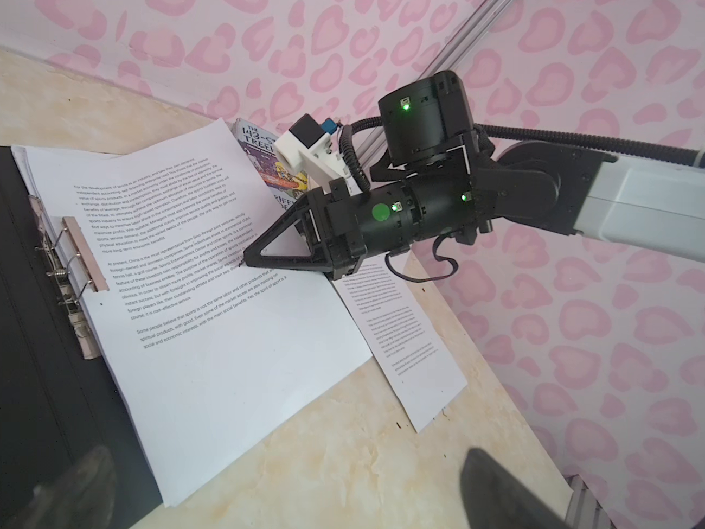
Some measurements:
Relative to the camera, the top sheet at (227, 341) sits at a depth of 324mm.
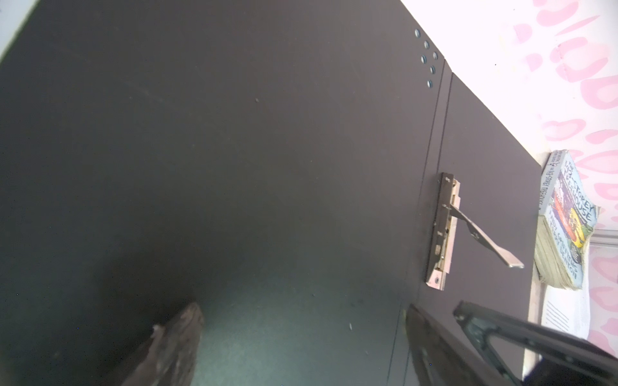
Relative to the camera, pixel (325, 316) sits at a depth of 133mm.
